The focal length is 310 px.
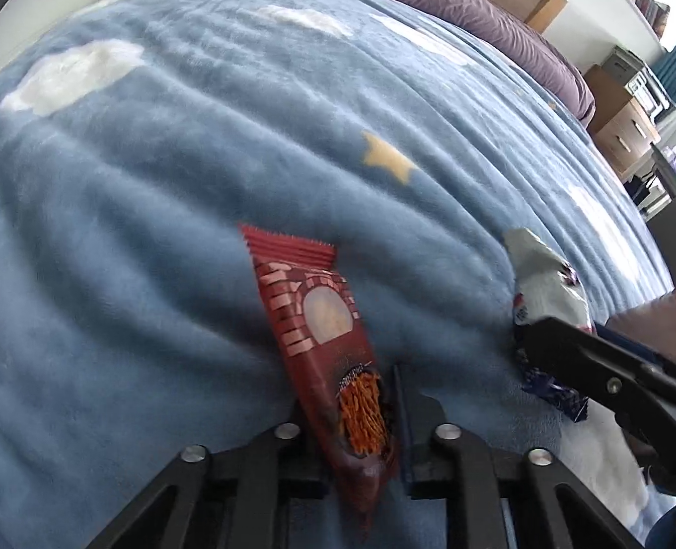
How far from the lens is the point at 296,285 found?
7.6cm

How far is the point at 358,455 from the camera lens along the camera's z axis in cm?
7.4

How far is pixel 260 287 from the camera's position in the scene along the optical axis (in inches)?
2.84

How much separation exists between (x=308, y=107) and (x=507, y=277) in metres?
0.141

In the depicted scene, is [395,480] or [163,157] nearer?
[395,480]

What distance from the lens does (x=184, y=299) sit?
0.299ft

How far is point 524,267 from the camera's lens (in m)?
0.107

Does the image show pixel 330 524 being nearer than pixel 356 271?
Yes

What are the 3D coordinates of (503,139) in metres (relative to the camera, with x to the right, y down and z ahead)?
(0.155, -0.133, 0.245)

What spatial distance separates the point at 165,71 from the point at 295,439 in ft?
0.711

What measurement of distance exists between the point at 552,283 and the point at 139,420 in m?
0.148

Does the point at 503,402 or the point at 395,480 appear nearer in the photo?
the point at 395,480

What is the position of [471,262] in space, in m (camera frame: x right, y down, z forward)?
(0.064, -0.006, 0.139)

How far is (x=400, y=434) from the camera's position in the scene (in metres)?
0.076

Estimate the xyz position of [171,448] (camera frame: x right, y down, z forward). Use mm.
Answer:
(-49, 49, 69)

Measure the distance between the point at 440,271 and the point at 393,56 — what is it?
0.259 meters

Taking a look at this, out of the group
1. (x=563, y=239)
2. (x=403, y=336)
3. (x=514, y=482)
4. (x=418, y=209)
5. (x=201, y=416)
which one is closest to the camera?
(x=514, y=482)

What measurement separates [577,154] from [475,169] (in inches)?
15.85

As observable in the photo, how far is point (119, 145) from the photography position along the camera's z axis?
10.9 cm

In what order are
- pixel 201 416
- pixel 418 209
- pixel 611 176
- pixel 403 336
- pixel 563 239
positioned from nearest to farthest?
pixel 201 416 < pixel 403 336 < pixel 418 209 < pixel 563 239 < pixel 611 176

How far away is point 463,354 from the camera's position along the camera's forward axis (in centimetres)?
11.5

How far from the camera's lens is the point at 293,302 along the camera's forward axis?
7.3cm

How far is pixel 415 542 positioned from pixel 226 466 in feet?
0.228
